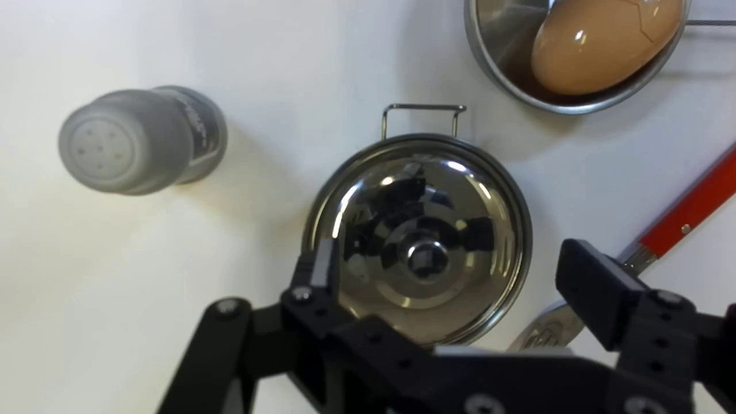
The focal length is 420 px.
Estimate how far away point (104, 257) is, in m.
0.210
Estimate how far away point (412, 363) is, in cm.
8.5
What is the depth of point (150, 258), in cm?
21.2
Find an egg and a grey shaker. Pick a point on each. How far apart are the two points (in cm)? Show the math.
Egg: pixel (603, 46), depth ≈ 16.5 cm
Grey shaker: pixel (144, 141), depth ≈ 13.6 cm
Gap across the image ≈ 16.9 cm
Depth gap = 16.5 − 13.6 = 2.9 cm
Distance = √(gap across the image² + depth gap²) = √(16.9² + 2.9²) = 17.1 cm
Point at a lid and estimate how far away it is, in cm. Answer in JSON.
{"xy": [422, 224], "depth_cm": 17.6}
